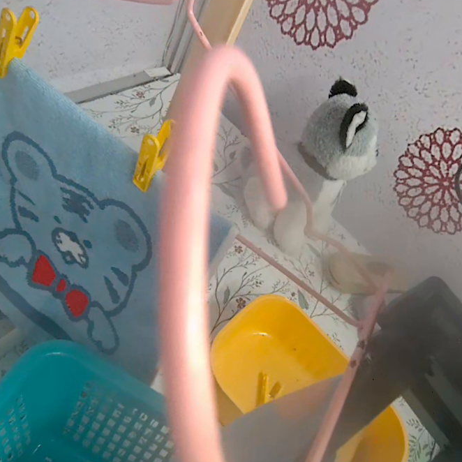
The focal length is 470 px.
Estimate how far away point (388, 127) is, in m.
0.784
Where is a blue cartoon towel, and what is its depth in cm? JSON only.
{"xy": [55, 238], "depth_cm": 42.6}
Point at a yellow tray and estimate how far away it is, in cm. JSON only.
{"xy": [273, 343], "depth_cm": 62.2}
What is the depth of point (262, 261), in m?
0.679
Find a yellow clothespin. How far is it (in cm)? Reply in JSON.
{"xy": [13, 31], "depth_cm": 33.3}
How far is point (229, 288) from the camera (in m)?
0.626
